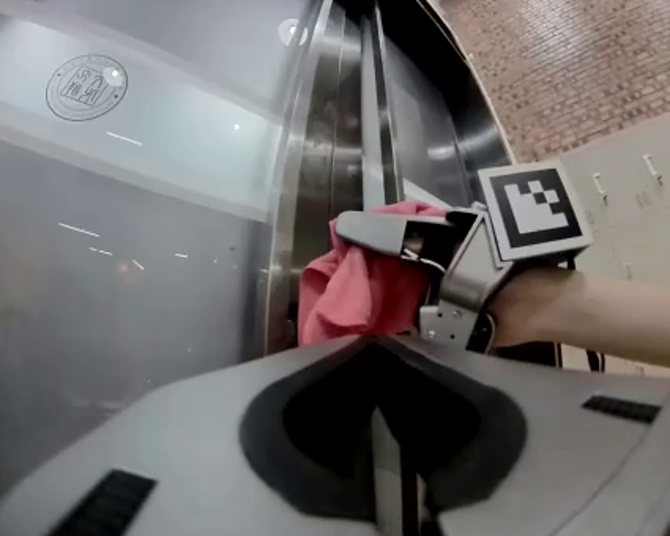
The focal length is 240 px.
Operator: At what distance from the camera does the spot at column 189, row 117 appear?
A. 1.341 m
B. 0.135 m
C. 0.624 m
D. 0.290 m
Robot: D
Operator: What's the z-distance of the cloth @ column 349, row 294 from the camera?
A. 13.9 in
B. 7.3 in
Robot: B
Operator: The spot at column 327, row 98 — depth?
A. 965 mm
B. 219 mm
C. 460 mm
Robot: C
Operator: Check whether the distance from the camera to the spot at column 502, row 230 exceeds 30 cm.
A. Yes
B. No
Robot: B
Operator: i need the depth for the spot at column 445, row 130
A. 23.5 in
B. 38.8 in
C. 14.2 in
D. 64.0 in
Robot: B
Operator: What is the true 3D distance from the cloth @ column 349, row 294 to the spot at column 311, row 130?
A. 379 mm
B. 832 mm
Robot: A
